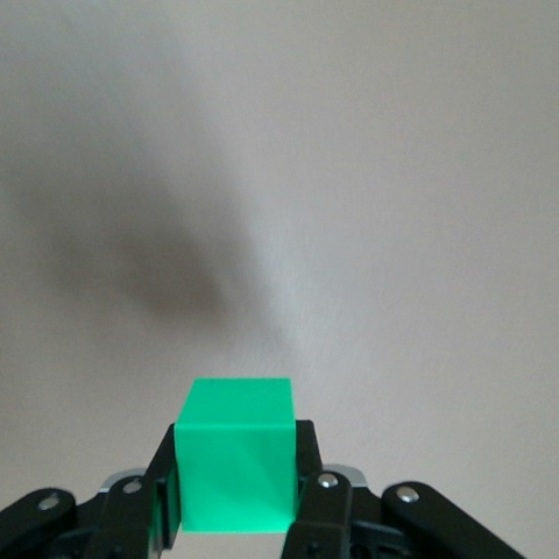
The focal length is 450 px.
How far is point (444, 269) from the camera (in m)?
0.277
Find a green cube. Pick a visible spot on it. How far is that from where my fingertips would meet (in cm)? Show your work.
Where the fingertips would meet: pixel (241, 445), depth ≈ 16.4 cm
Green cube: pixel (235, 427), depth ≈ 12.6 cm
Forward = object depth - fingertip depth = 12.6 - 16.4 = -3.8 cm
Right of the fingertips ≈ 0.1 cm
Down from the fingertips ≈ -1.9 cm
Distance = sqrt(forward^2 + right^2 + down^2) = sqrt((-3.8)^2 + 0.1^2 + (-1.9)^2) = 4.2 cm
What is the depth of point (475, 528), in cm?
9.6
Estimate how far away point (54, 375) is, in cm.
25.6
